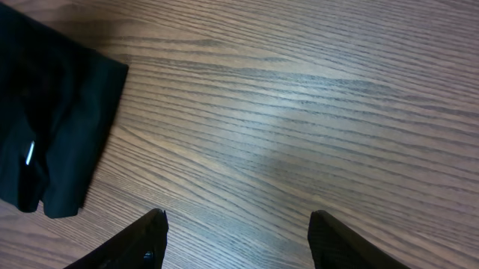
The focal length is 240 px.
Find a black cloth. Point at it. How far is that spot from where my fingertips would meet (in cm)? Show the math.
Where the fingertips would meet: at (236, 222), depth ≈ 9.5 cm
Black cloth: at (62, 81), depth ≈ 25.7 cm
Forward = object depth - fingertip depth = 25.7 - 9.5 = 16.2 cm
Right of the fingertips ≈ -18.6 cm
Down from the fingertips ≈ -9.0 cm
Total distance = sqrt(forward^2 + right^2 + down^2) = sqrt(16.2^2 + (-18.6)^2 + (-9.0)^2) = 26.3 cm
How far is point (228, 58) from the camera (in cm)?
25.2
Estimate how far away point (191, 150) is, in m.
0.26
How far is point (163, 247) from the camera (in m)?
0.09
